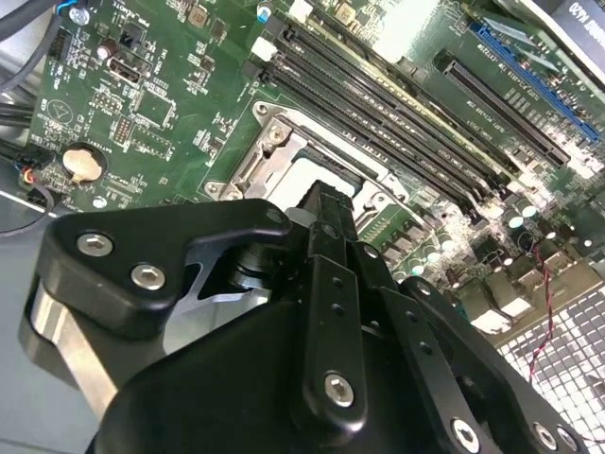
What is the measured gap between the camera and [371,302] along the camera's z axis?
0.11 meters

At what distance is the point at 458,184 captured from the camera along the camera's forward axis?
0.709 feet

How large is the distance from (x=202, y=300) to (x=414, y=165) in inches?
5.74

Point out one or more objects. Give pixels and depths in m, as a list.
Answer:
- cpu (304, 172): 0.203 m

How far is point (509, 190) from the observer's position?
20.1 centimetres

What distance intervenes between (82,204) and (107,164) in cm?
3.7

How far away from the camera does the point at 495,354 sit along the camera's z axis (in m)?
0.10

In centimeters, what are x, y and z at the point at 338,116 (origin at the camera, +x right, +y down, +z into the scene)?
(1.9, -5.5, 19.1)

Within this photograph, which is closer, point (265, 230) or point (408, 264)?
point (265, 230)

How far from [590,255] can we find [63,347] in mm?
264

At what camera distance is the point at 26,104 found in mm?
204

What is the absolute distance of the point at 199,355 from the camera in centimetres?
6.7

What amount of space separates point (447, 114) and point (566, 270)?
0.439 ft

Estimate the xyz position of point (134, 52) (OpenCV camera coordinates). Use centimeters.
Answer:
(-7.7, -8.0, 17.2)

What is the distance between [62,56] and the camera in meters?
0.17

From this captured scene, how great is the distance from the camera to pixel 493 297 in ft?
0.82

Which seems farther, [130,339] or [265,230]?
[265,230]

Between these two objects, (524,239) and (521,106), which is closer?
(521,106)
